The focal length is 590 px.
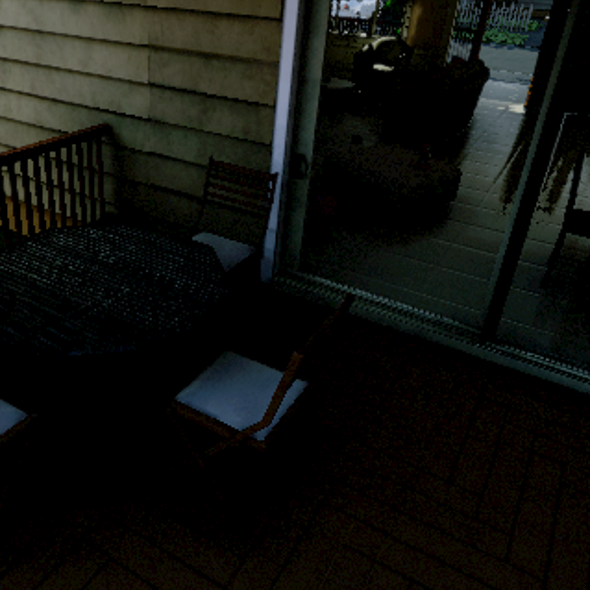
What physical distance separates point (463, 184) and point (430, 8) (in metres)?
5.34

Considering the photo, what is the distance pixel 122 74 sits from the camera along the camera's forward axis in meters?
4.02

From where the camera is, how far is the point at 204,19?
3.59 m

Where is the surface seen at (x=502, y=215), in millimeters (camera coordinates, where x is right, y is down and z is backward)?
(1883, -772, -5834)

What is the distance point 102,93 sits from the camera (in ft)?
13.7

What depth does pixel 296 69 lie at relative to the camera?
3531 millimetres

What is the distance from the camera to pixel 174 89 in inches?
154

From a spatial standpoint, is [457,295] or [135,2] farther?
[457,295]

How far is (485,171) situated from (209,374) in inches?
214

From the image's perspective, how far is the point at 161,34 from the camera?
376 cm

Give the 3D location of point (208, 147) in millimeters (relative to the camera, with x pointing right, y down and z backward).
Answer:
(-618, -1030, -3978)

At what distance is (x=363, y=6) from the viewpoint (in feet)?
85.0

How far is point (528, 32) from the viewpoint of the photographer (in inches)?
1048

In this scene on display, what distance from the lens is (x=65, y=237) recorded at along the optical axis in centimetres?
290

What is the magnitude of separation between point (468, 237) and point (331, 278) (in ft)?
5.07

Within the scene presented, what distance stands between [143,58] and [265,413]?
9.46 feet

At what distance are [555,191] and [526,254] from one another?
185 cm

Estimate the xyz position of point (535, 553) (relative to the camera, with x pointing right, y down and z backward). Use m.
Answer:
(0.93, 1.02, -2.59)

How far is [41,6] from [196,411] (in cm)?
350
